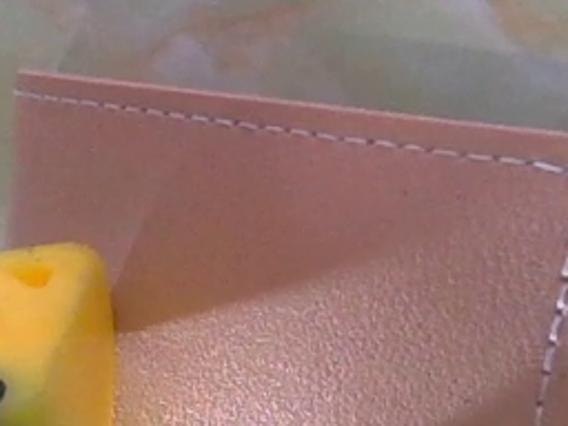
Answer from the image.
Along the camera's viewing axis, point (x=453, y=285) is 8.3 centimetres out.
The depth of point (x=380, y=327) is 8.7 centimetres.
The range from the camera to point (x=34, y=147) is 10.9 centimetres.
Checking point (x=100, y=14) against point (x=342, y=205), the one with less depth is point (x=342, y=205).
